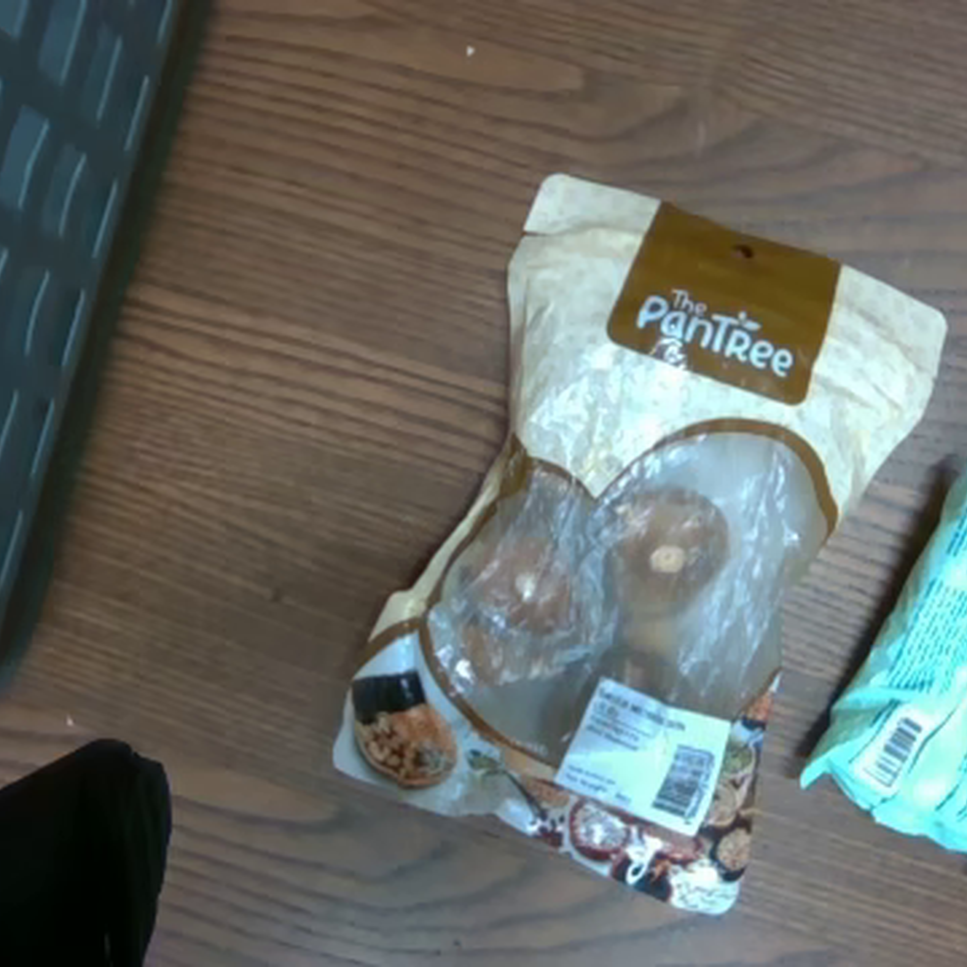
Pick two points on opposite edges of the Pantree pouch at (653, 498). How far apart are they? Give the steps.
Real size ≈ 21.6 cm
Edges: (526, 830), (754, 238)
Size in the image = sqrt((754 - 526)^2 + (830 - 238)^2) = 634 px
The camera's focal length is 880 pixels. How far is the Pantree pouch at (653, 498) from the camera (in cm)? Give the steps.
Distance from the camera = focal length * real size / size in the image = 880 * 21.6 / 634 = 30.0 cm
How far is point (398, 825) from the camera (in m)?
0.31
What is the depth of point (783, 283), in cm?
30.1
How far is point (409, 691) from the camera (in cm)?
28.3
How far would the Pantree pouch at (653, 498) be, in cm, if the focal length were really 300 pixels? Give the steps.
Distance from the camera = focal length * real size / size in the image = 300 * 21.6 / 634 = 10.2 cm
